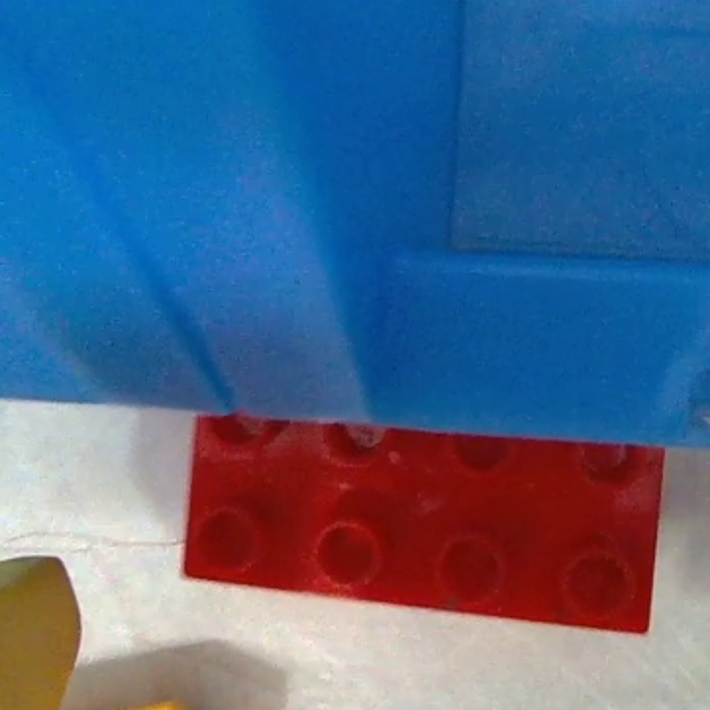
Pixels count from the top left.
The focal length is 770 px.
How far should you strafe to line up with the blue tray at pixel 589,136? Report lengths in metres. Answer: right: 0.021 m
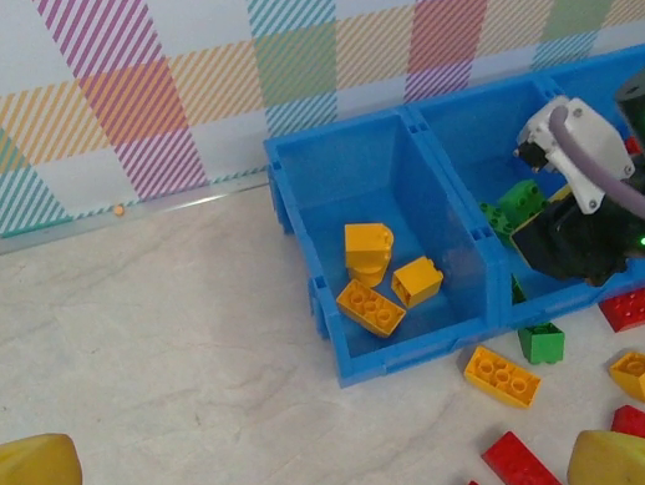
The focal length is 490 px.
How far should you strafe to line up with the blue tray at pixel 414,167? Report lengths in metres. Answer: right: 0.097 m
